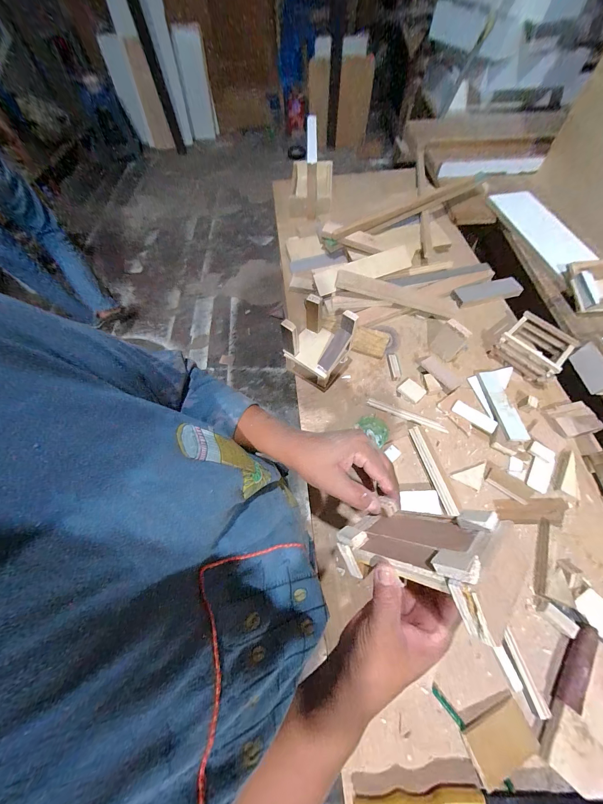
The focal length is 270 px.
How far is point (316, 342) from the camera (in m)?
0.484
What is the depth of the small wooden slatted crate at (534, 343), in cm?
55.5
